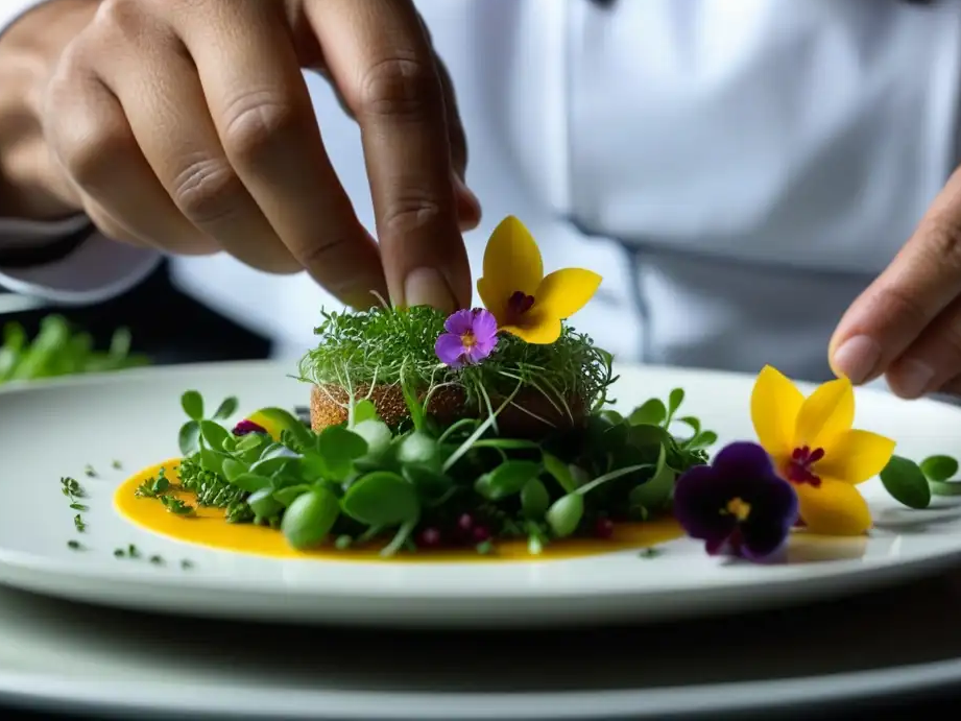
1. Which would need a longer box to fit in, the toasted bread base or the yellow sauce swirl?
the yellow sauce swirl
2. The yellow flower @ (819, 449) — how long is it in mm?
40 mm
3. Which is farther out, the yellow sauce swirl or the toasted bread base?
the toasted bread base
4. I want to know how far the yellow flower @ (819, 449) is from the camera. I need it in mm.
405 mm
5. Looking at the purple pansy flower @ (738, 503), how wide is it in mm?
24 mm
